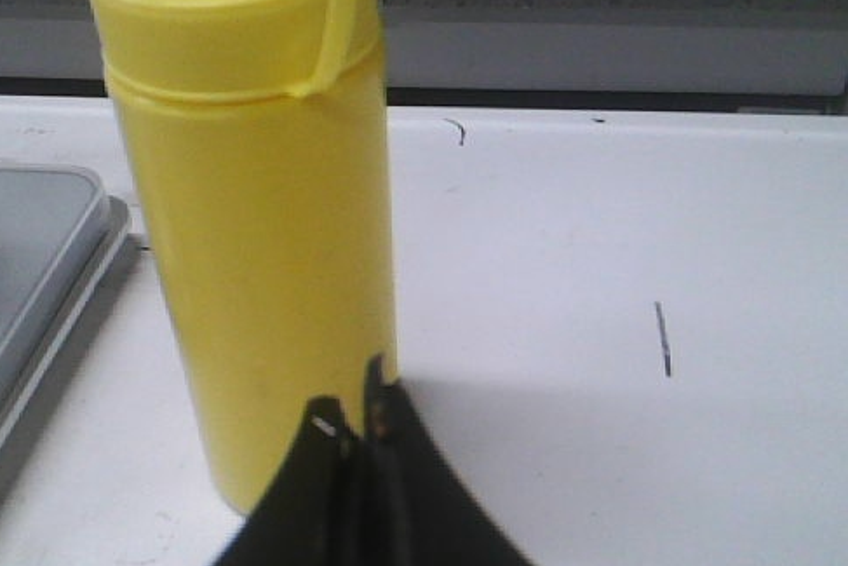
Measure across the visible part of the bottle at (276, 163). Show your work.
True size: about 5.5 cm
Edge pixels: (135, 177), (387, 153)
Apparent size = sqrt((387 - 135)^2 + (177 - 153)^2) = 253 px
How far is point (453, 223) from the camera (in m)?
0.373
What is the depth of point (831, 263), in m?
0.336
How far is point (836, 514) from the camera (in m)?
0.250
